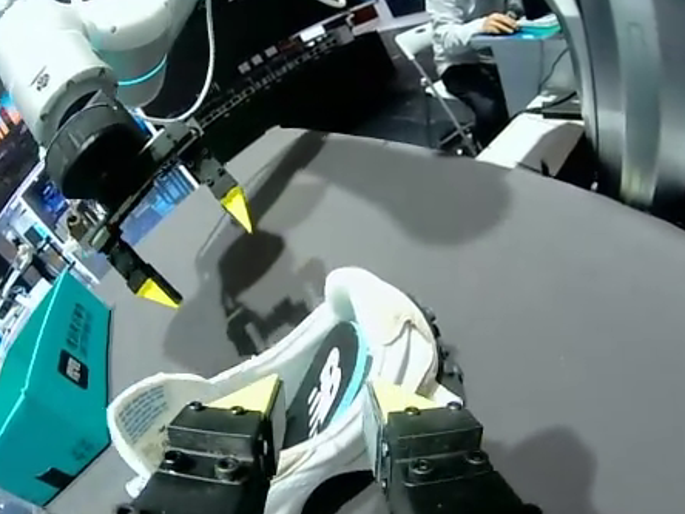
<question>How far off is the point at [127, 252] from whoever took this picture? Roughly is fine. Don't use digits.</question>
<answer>twenty-three centimetres</answer>
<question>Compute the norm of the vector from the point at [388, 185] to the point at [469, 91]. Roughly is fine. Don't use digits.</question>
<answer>one hundred six centimetres</answer>
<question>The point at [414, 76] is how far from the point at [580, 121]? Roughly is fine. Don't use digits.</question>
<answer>two hundred fifty-five centimetres</answer>
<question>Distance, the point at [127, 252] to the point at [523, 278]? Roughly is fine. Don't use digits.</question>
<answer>thirty-three centimetres</answer>
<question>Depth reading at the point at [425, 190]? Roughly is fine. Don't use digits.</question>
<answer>thirty-eight centimetres</answer>
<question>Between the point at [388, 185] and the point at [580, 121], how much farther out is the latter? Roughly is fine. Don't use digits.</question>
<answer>twenty-four centimetres</answer>
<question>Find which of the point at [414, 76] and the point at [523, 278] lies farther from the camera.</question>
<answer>the point at [414, 76]</answer>
